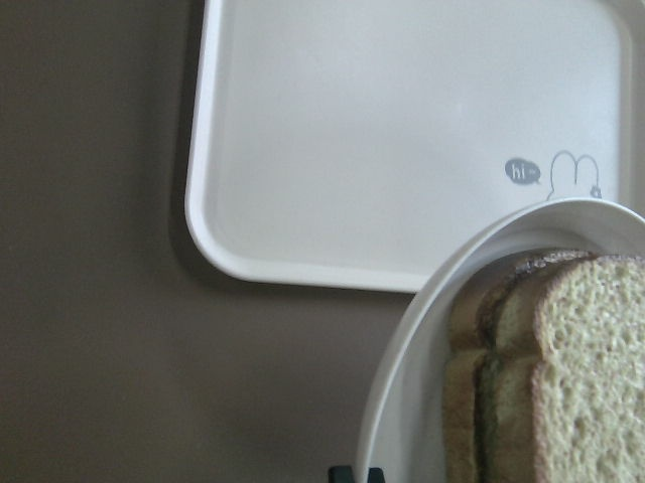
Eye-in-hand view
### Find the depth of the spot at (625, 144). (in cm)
Roughly 32.3 centimeters.

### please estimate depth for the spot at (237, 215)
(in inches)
It's about 8.8 inches away.

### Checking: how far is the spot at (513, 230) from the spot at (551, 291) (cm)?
3.5 centimeters

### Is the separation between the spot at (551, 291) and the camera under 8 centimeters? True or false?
false

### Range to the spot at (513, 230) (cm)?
It's about 18.0 centimeters away.

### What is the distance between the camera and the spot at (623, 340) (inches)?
Somewhere near 6.3 inches.

